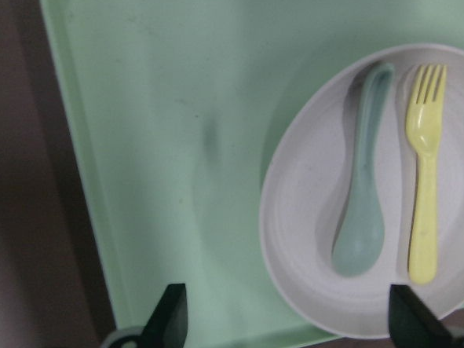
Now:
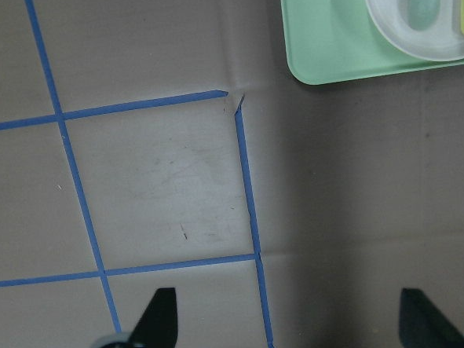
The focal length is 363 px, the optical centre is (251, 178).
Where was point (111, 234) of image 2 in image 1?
out of view
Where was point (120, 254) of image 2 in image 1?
out of view
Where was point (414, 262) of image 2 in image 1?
out of view
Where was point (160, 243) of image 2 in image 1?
out of view
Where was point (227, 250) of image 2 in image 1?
out of view
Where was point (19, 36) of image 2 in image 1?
out of view
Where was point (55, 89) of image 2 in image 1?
out of view
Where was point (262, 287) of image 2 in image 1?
out of view
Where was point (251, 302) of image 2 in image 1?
out of view
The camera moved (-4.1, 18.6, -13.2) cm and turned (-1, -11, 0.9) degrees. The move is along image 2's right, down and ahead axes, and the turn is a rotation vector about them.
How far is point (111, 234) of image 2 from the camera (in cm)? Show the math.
In image 1: out of view, so can't triangulate
Estimated depth: about 53.5 cm
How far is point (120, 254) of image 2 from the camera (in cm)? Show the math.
In image 1: out of view, so can't triangulate
Estimated depth: about 54.3 cm
